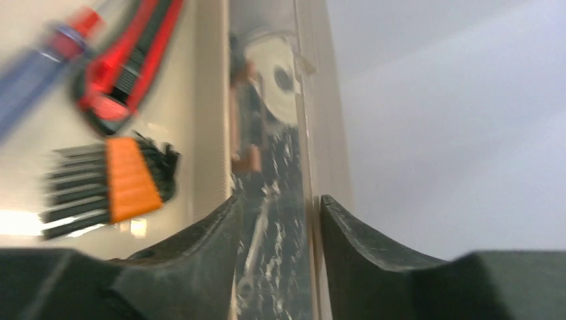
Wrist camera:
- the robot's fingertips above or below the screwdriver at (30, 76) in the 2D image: below
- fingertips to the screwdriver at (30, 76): 0.216 m
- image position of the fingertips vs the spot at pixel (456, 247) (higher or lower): higher
